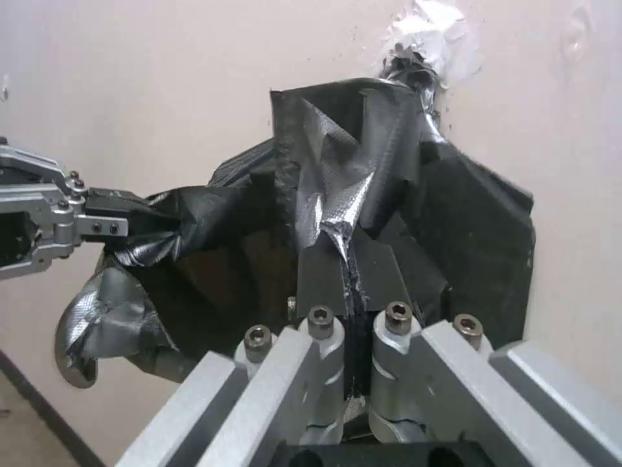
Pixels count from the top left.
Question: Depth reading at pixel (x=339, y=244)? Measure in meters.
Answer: Close to 0.130 m.

